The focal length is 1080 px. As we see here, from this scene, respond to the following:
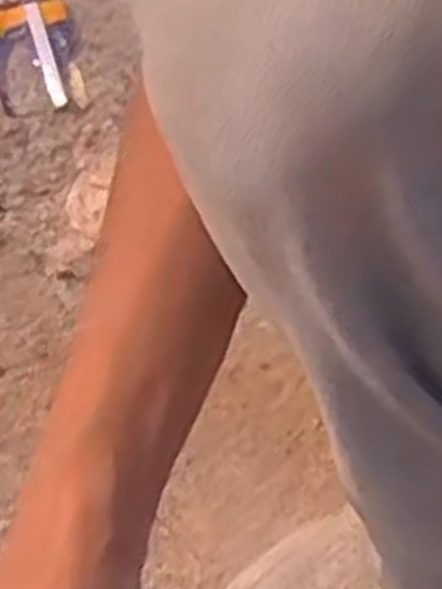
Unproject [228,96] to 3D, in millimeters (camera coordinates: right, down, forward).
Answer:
(2, -42, 228)

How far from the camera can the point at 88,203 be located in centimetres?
69.8

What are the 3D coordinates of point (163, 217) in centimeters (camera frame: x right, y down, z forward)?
(-1.9, -2.6, 35.9)

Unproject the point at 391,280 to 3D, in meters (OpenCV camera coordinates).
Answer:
(0.041, -0.003, 0.264)

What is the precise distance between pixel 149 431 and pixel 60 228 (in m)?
0.38

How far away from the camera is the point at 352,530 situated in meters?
0.55

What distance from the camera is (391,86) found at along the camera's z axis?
212 mm

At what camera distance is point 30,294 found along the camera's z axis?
0.67m

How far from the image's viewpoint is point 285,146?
22.9 cm

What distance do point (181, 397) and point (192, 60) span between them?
144 millimetres

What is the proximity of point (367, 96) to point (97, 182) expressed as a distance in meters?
0.51

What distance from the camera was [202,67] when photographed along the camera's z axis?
0.23 m

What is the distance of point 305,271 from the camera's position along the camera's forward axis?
0.26 meters

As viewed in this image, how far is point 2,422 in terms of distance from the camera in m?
0.61

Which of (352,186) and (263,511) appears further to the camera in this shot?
(263,511)

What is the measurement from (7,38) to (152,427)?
0.53 metres

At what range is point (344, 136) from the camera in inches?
8.74

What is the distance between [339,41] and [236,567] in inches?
16.19

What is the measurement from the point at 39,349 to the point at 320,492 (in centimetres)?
18.6
